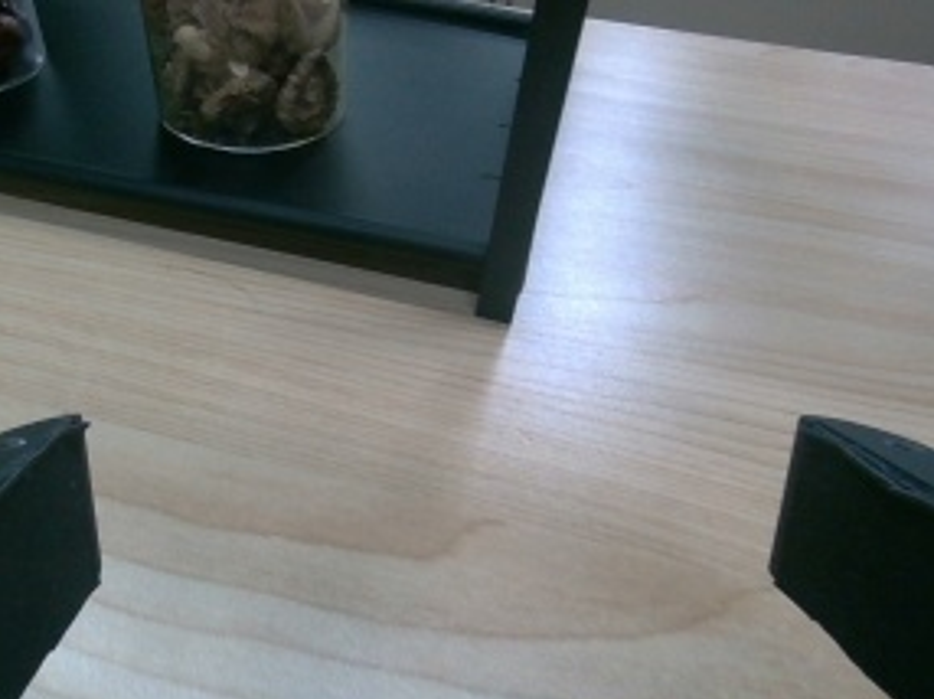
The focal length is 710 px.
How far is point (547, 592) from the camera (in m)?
0.13
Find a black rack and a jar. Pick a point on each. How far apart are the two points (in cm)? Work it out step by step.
Black rack: pixel (403, 200), depth ≈ 21.4 cm
Jar: pixel (243, 53), depth ≈ 21.2 cm
Gap in the image plane ≈ 6.5 cm
Depth gap = 21.4 − 21.2 = 0.2 cm
Total distance = √(gap in the image plane² + depth gap²) = √(6.5² + 0.2²) = 6.5 cm
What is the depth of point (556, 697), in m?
0.12
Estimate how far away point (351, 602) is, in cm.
13.1
